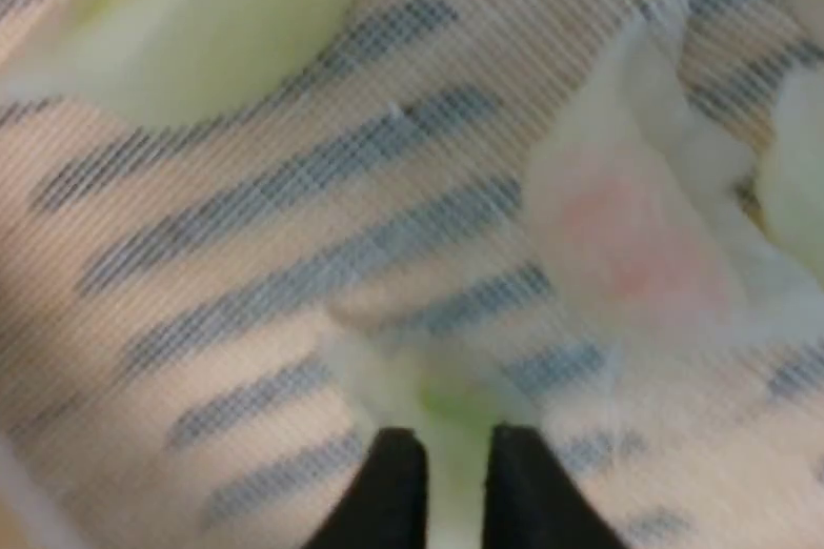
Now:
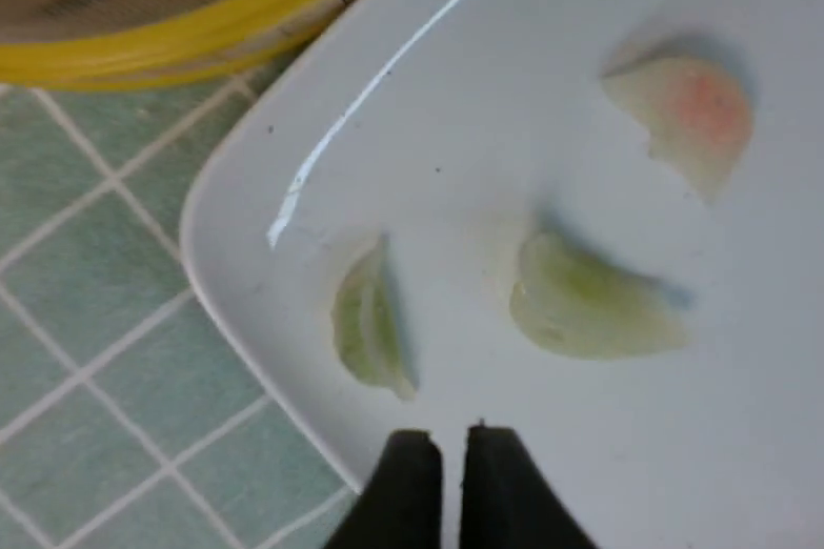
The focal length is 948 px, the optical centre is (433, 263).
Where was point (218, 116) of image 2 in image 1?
out of view
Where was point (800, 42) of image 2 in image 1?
out of view
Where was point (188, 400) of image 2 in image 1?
out of view
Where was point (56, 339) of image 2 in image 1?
out of view
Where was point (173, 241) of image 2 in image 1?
out of view
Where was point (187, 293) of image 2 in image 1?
out of view
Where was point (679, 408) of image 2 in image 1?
out of view
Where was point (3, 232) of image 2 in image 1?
out of view
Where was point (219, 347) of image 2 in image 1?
out of view
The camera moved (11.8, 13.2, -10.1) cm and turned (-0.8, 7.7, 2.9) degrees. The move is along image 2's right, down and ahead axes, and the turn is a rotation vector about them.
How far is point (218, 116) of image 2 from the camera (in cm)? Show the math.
Same point in image 1: out of view, so can't triangulate
Depth ~ 27.5 cm
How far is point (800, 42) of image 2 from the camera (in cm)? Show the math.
Same point in image 1: out of view, so can't triangulate
Depth ~ 27.4 cm
